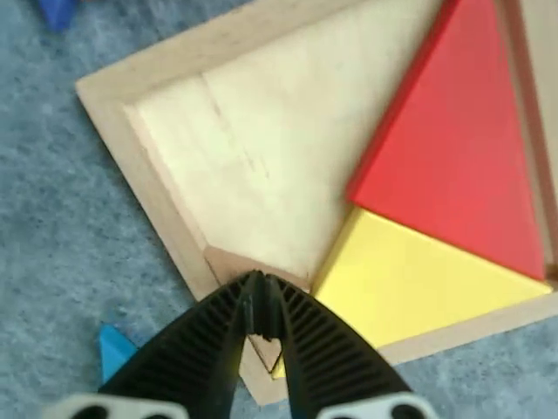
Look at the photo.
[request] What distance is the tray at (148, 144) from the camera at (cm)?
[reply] 10.7
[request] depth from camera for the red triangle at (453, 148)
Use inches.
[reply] 4.1
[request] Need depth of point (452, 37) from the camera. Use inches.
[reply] 3.8
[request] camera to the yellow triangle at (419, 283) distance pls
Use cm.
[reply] 12.0
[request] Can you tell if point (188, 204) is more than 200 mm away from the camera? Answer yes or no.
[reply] no
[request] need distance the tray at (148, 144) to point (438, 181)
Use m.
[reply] 0.080
